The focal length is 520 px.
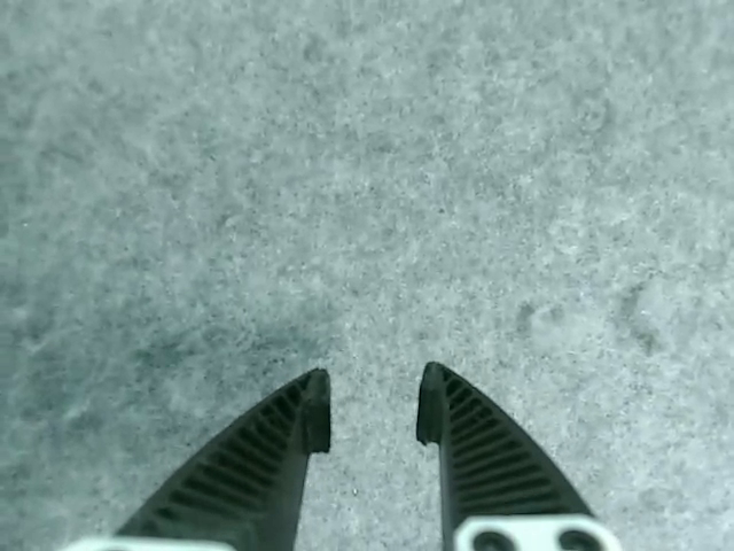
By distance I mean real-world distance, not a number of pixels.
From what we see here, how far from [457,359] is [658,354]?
0.221 ft

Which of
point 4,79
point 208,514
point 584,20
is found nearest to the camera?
point 208,514

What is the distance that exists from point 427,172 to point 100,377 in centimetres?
11.4

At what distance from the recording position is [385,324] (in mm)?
161

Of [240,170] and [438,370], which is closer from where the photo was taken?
[438,370]

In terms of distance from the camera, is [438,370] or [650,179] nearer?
[438,370]

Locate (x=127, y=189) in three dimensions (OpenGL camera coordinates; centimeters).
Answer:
(-7.3, 2.5, -15.1)

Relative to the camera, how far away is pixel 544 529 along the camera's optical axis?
74mm

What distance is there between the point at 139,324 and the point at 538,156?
0.133 metres

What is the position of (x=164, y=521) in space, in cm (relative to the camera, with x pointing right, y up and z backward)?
(-3.2, -3.7, -7.8)

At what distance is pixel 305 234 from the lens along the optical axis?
15.6cm

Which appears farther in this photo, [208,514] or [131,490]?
[131,490]

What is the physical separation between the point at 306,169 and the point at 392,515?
0.362ft

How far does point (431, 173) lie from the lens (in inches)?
6.35

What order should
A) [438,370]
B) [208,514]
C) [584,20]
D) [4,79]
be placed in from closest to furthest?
1. [208,514]
2. [438,370]
3. [4,79]
4. [584,20]

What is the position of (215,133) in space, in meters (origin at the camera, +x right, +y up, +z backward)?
(-0.049, 0.042, -0.154)

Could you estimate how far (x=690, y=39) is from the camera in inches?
6.77

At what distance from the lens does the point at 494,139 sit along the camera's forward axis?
0.164 m

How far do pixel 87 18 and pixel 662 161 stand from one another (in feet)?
0.600

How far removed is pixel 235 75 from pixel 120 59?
0.033m

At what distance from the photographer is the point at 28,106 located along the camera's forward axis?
148mm

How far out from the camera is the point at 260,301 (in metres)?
0.156

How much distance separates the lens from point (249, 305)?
0.155 m
